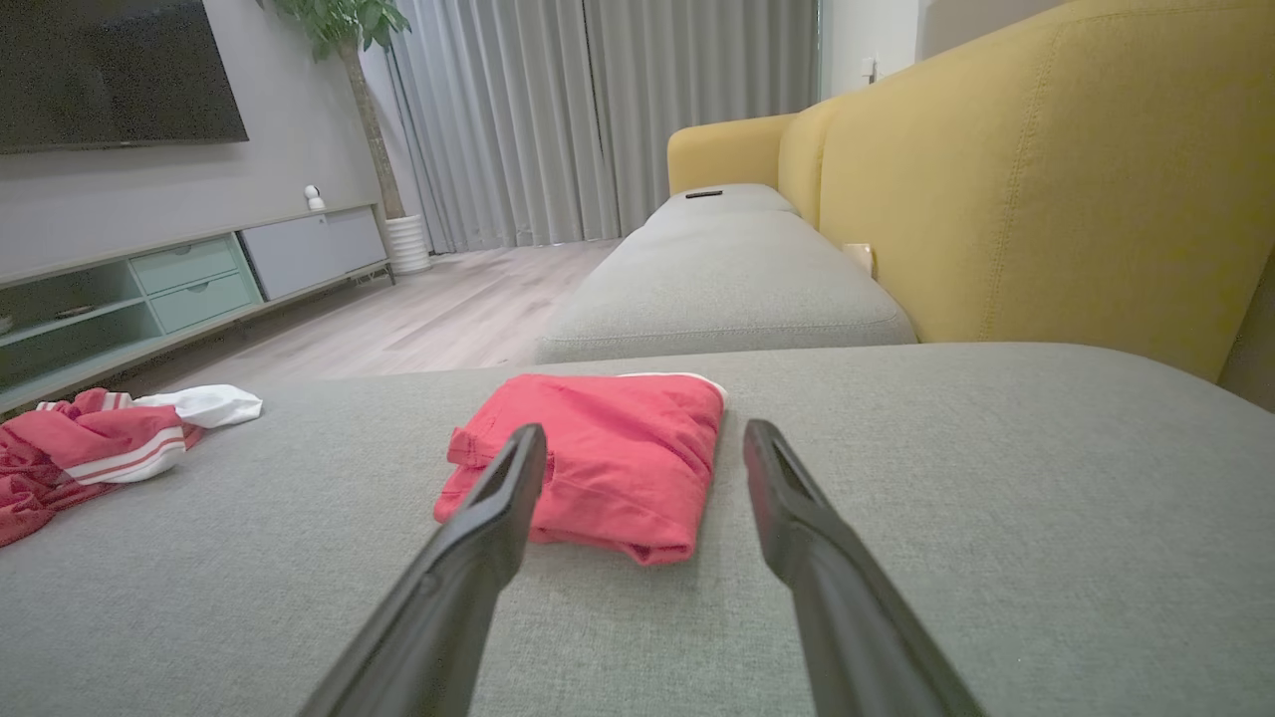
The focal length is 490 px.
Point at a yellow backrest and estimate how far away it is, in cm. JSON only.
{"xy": [1051, 162], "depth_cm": 47.9}
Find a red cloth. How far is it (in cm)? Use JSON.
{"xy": [631, 424], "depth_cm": 28.1}
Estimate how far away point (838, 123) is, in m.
1.280
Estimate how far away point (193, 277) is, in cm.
190.1
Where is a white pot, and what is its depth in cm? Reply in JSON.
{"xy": [409, 252], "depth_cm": 336.1}
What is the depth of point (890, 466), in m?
0.288
